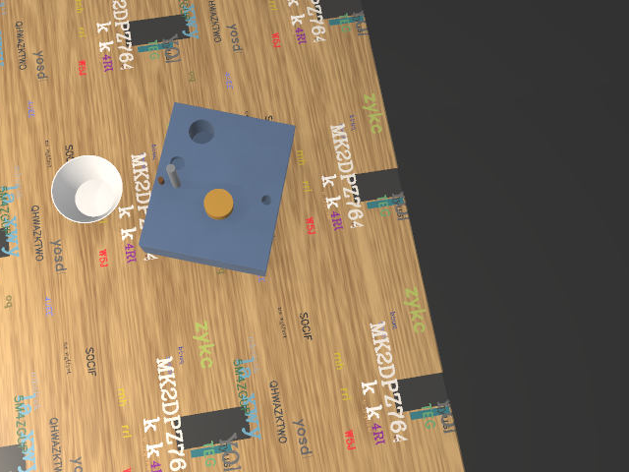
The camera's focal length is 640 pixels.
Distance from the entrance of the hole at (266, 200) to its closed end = 0.9 inches
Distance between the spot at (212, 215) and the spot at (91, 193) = 6.5 inches
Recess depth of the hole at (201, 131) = 1.4 inches
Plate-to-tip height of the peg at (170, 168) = 2.2 inches
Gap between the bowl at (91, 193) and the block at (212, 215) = 1.3 inches
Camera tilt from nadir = 14°
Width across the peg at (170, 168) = 0.4 inches
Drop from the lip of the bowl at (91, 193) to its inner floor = 1.4 inches
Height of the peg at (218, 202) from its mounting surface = 0.5 inches
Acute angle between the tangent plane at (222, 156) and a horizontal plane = 0°
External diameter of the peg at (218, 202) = 1.3 inches
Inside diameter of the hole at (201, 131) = 1.2 inches
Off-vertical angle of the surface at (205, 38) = 90°
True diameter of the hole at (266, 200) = 0.5 inches
